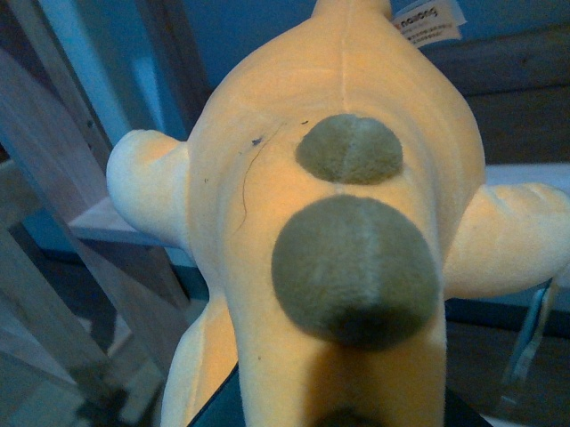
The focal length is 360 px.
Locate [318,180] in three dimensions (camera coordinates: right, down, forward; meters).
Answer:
(0.006, -0.007, 0.064)

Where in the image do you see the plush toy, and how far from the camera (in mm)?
(337, 222), 59 mm

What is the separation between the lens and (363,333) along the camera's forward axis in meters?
0.056

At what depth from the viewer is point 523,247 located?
4.50 inches

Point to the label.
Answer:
[428,20]

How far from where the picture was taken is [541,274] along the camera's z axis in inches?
4.61

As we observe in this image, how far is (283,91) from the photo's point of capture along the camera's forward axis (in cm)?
10.1

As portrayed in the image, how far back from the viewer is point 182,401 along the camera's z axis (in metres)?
0.105

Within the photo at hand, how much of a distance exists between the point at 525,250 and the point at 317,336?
0.092 m

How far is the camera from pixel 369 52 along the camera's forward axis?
11.4 centimetres

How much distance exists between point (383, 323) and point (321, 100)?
0.061 metres

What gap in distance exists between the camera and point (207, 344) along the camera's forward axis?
0.107 metres

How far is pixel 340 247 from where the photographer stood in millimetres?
57

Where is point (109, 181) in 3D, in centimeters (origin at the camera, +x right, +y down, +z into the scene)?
(-7.4, -1.5, 14.8)

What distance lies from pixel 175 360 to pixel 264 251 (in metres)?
0.074

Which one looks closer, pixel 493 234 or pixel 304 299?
pixel 304 299

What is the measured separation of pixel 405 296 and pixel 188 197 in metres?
0.087

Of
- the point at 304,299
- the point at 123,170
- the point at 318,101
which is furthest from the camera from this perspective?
the point at 123,170

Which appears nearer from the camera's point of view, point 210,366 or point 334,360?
point 334,360
